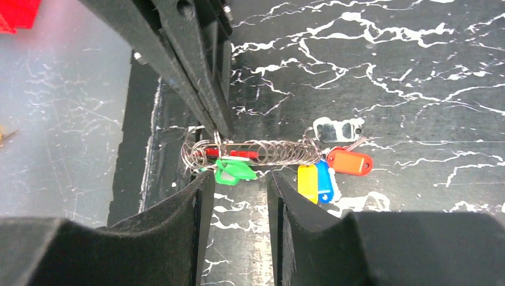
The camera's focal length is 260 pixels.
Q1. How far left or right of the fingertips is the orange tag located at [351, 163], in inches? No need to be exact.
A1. Maybe 4 in to the right.

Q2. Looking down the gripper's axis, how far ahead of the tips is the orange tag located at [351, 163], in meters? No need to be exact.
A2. I'd say 0.06 m.

